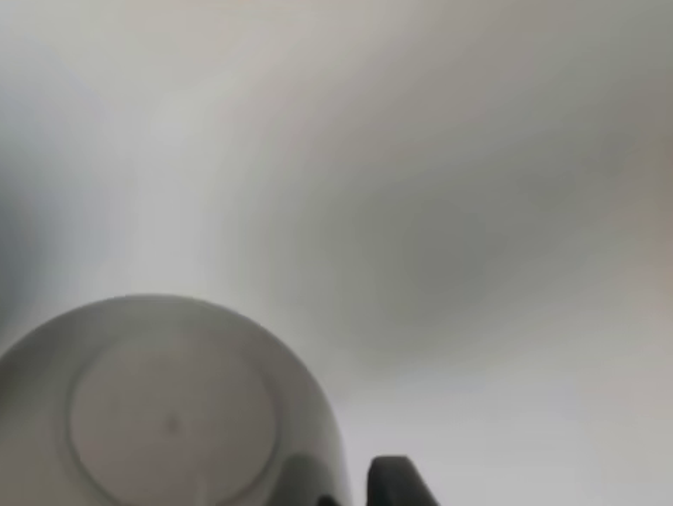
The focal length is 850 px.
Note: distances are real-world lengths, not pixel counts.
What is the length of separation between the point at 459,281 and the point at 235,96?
66 mm

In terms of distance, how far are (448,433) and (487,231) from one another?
5.1 centimetres

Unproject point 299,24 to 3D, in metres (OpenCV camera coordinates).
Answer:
(-0.008, -0.049, 0.186)

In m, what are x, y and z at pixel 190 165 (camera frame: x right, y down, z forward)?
(-0.033, -0.020, 0.195)

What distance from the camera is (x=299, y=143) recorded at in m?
0.192

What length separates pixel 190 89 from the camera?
0.626 ft

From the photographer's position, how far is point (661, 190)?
0.190 m

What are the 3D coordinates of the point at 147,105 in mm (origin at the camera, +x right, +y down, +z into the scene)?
(-42, -33, 192)

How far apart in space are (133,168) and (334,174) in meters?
0.046

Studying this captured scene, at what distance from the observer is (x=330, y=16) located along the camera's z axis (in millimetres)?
185

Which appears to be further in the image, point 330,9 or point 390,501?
point 330,9

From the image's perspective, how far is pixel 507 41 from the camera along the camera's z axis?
0.184 metres

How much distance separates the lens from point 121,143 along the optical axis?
0.195 m

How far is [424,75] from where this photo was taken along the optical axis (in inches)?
7.36

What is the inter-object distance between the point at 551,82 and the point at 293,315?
0.077 metres

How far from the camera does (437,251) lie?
197 mm

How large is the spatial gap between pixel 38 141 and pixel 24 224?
0.020 m

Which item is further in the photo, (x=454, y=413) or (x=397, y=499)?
(x=454, y=413)

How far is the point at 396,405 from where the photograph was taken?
0.678ft

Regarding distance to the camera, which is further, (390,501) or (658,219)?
(658,219)

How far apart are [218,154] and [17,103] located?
4.7 centimetres
